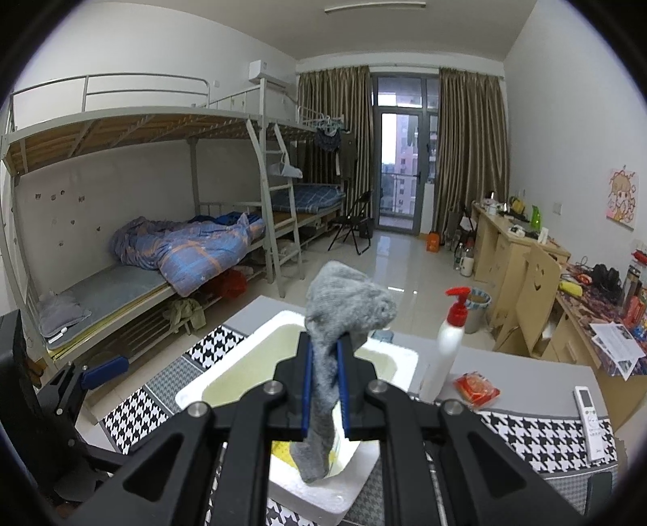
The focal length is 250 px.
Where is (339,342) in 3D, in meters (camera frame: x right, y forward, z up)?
(0.007, 0.109, -0.030)

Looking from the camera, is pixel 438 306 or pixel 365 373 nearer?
pixel 365 373

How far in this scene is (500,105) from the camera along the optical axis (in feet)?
7.254

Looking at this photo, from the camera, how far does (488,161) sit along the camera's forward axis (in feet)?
8.818

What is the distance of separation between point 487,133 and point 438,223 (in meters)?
1.617

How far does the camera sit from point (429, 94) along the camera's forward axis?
9.077 ft

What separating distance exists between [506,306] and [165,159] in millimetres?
3209

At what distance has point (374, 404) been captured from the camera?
0.072m

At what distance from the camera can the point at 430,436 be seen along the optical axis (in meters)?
0.061

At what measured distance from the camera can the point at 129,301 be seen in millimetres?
1074

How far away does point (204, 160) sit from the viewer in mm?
2309

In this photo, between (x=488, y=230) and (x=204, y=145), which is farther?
(x=204, y=145)

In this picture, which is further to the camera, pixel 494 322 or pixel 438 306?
pixel 438 306

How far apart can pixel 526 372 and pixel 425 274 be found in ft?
7.353

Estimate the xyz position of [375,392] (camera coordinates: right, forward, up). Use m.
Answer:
(0.017, 0.074, -0.038)

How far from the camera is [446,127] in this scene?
2.755 meters

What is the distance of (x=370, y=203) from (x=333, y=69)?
239.8cm
